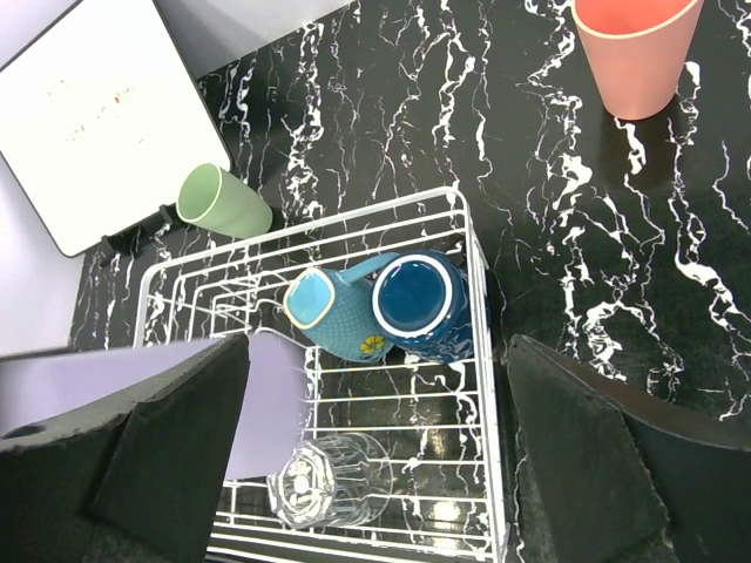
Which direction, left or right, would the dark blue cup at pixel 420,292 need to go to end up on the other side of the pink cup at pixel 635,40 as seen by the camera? right
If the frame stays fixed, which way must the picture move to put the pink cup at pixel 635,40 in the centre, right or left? left
